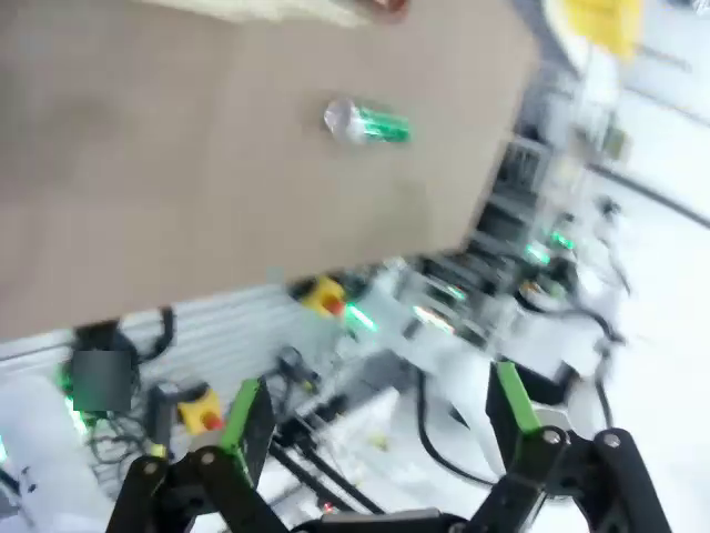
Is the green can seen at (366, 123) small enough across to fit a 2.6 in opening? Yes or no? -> yes
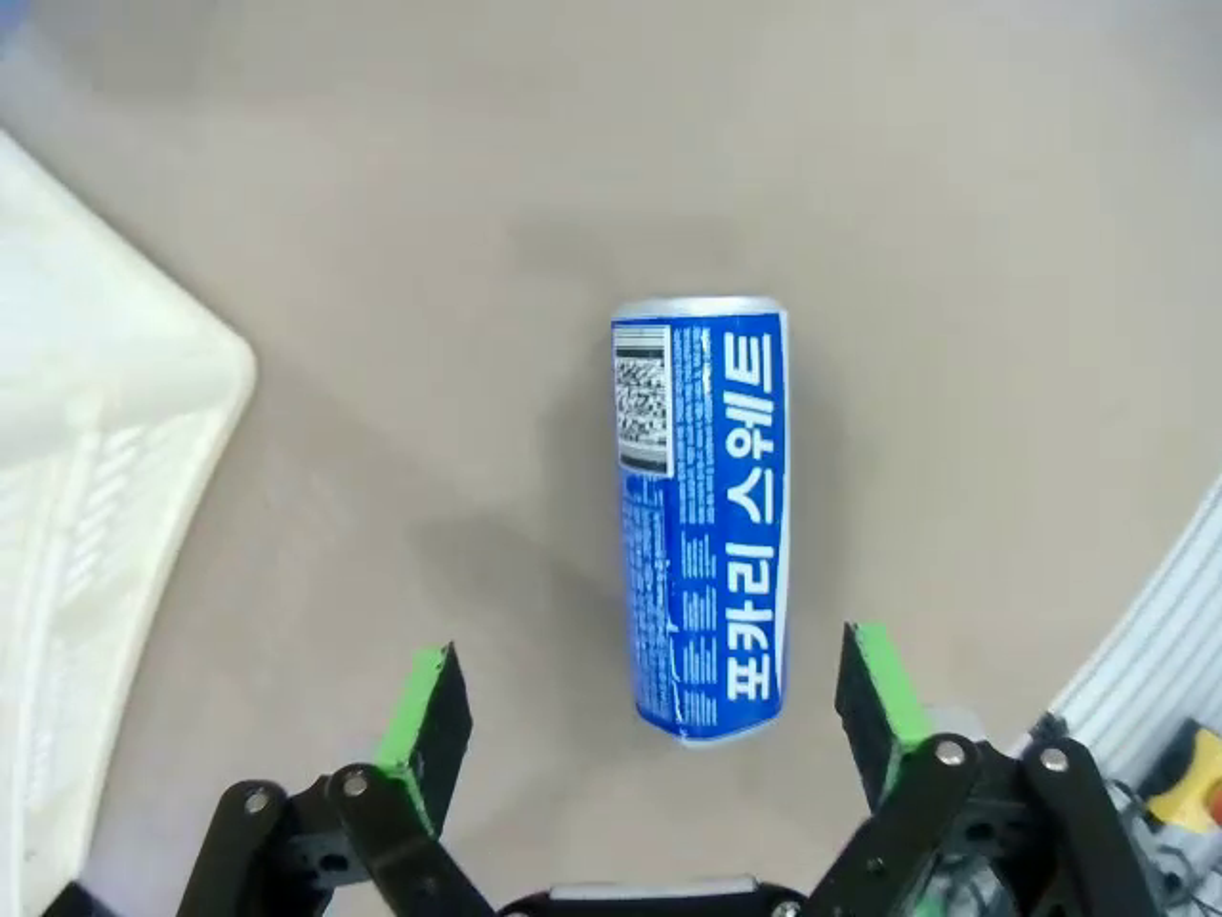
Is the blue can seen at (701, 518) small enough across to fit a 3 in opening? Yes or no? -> yes
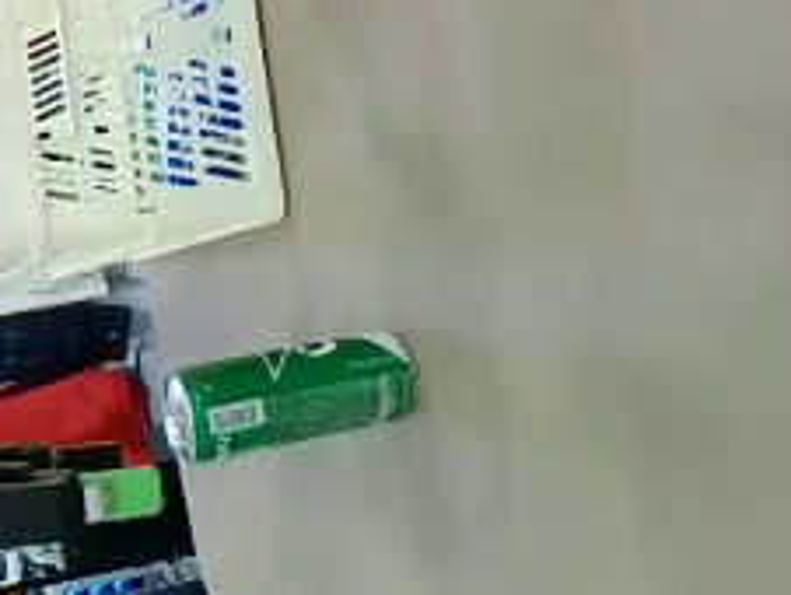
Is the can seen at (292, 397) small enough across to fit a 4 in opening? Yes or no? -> yes
